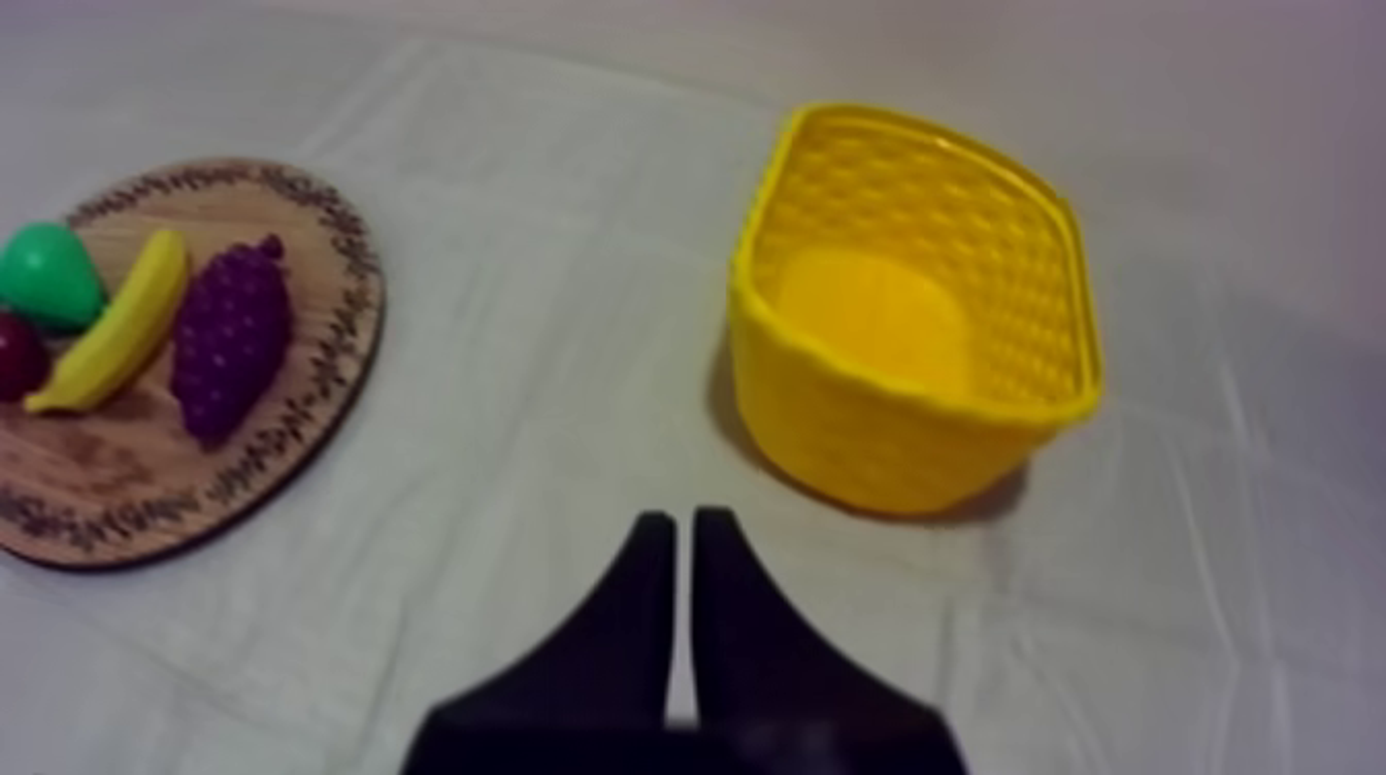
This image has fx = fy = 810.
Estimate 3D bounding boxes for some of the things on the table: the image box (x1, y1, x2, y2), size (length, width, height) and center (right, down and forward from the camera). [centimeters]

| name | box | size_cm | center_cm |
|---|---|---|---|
| yellow plastic basket | [730, 105, 1103, 515] | [22.4, 18.1, 10.8] | [11.4, -4.5, 42.0] |

